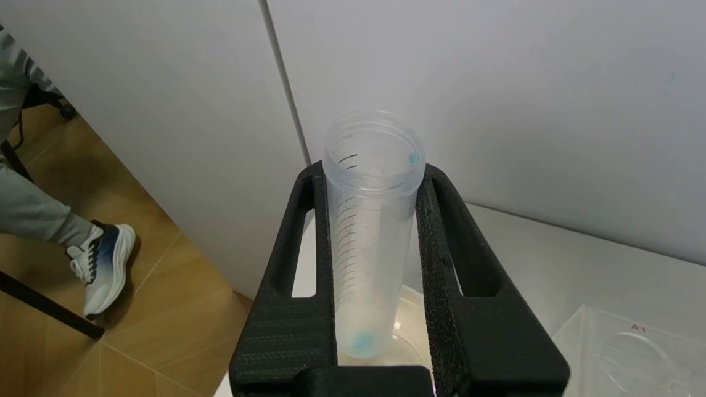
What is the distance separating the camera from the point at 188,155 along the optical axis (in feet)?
1.848

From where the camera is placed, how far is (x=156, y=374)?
1045 millimetres

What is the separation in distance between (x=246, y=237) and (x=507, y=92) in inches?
22.76

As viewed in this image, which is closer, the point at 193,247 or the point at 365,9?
the point at 365,9

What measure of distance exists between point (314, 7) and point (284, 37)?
4.1 centimetres

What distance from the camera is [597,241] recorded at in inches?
12.69

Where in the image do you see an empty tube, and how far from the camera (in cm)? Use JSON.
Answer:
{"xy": [369, 240], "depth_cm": 12.7}

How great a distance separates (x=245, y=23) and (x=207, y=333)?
99.4cm

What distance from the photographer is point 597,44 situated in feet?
0.692

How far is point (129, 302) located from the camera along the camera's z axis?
3.851 ft

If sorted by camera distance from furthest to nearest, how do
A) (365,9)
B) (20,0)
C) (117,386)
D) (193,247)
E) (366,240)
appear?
(193,247) > (117,386) > (20,0) > (365,9) > (366,240)

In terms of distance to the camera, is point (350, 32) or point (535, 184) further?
point (535, 184)

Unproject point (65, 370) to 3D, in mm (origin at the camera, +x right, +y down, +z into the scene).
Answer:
(-803, 481, 1083)

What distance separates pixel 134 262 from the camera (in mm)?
1252

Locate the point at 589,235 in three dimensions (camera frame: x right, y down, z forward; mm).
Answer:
(190, 30, 326)

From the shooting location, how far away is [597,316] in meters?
0.246

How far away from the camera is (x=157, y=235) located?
4.240 ft

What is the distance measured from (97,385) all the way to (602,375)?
1232 millimetres
